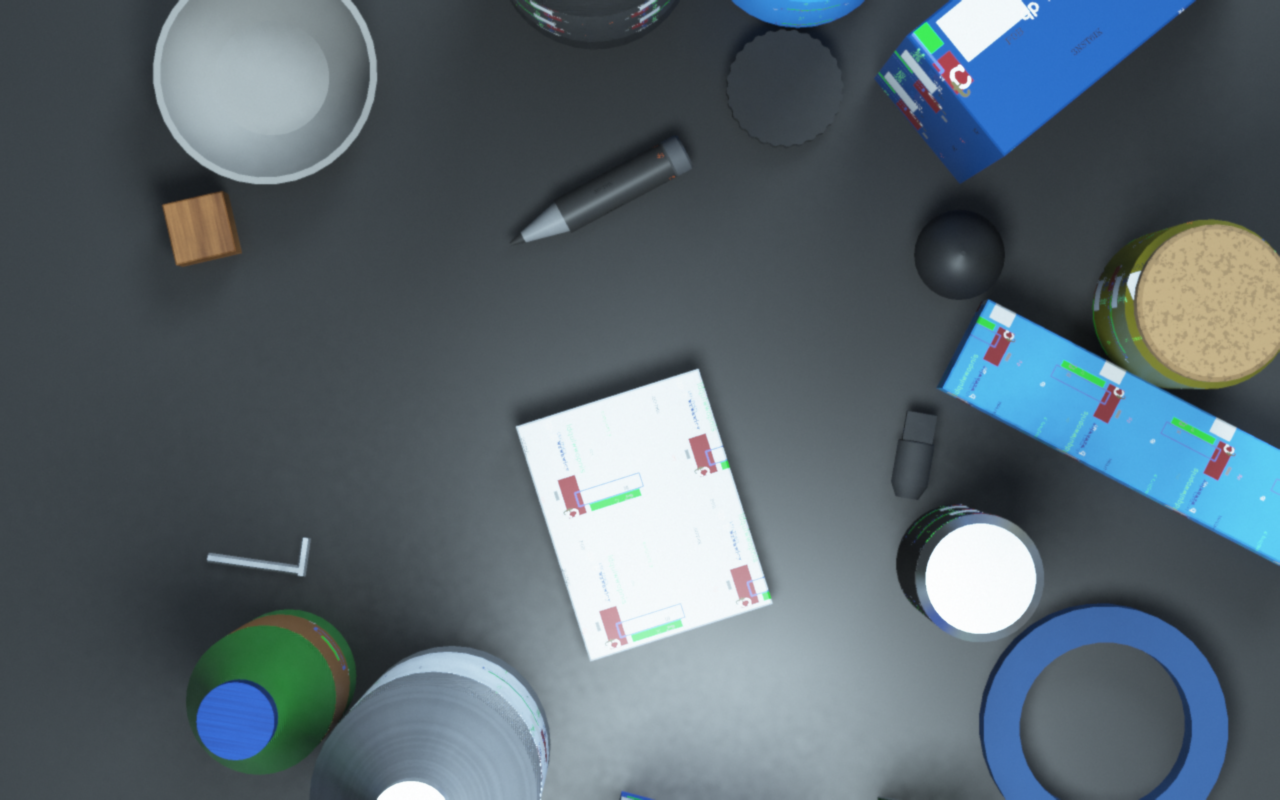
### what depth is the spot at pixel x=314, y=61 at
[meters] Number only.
1.75

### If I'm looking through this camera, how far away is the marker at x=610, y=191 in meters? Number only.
1.73

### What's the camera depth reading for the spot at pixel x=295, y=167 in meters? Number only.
1.73

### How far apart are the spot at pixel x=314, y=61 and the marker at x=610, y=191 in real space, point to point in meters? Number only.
0.14

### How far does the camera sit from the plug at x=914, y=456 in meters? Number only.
1.74

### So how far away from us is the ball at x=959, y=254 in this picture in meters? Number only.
1.71

